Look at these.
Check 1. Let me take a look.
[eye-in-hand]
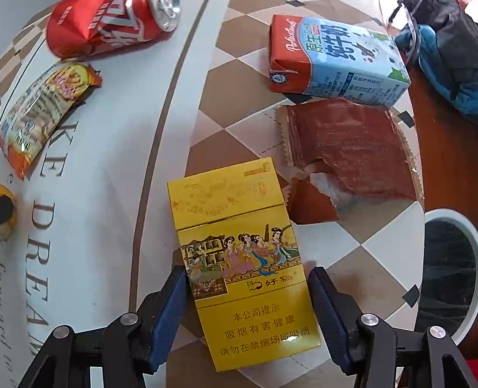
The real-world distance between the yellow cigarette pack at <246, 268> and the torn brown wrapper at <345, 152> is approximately 8 centimeters.
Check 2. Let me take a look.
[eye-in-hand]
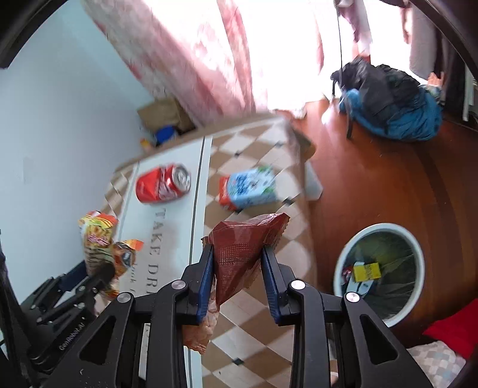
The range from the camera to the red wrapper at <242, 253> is 11 centimeters.
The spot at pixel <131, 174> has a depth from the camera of 49 centimeters.
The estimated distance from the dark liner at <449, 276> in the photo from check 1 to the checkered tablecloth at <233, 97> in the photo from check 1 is 52 centimeters.
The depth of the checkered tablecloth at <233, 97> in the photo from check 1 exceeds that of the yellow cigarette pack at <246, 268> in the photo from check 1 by 4 centimeters.
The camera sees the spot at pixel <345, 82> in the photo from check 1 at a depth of 12 centimeters.
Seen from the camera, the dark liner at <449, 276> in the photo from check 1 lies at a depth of 34 centimeters.
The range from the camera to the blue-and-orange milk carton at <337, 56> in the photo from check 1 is 11 centimeters.
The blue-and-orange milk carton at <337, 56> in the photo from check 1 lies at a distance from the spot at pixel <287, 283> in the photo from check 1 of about 12 centimeters.
